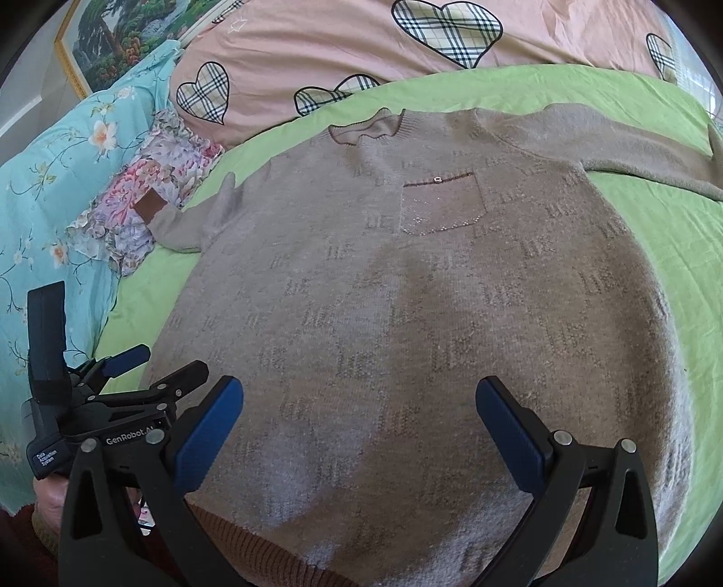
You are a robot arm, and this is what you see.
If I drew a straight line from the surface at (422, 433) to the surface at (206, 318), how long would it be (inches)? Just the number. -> 10.4
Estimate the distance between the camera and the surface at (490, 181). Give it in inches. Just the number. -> 9.8
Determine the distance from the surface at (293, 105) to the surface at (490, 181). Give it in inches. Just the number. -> 21.8
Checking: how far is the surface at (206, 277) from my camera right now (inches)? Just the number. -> 13.5
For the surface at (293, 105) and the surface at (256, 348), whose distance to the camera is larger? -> surface at (293, 105)
